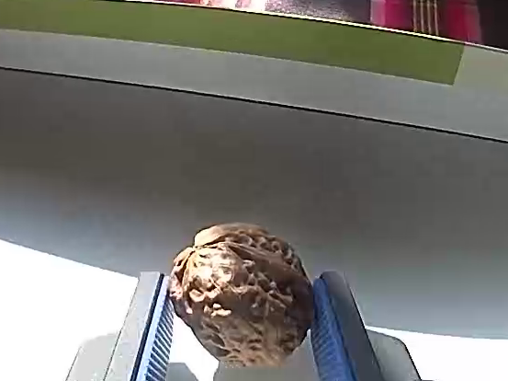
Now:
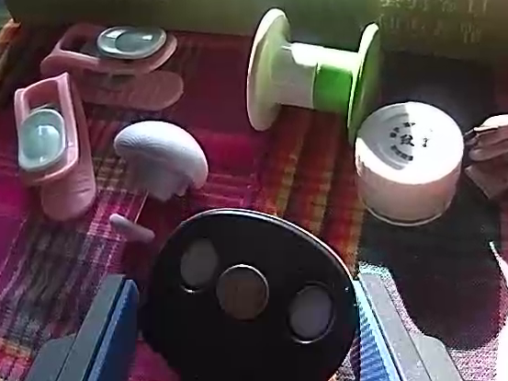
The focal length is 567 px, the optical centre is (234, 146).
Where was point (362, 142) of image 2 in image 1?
out of view
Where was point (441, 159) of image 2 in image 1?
out of view
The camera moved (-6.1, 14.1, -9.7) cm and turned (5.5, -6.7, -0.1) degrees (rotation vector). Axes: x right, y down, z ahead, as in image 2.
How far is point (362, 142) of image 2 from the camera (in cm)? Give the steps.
In image 1: out of view, so can't triangulate
Depth by eye: about 13.4 cm
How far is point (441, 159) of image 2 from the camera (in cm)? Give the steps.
In image 1: out of view, so can't triangulate
Depth by eye: about 12.6 cm
